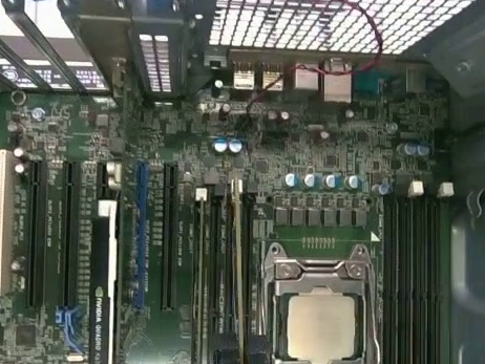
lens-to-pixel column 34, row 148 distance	25.0cm
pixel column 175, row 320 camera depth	25.6cm
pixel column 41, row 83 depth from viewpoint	23.7cm
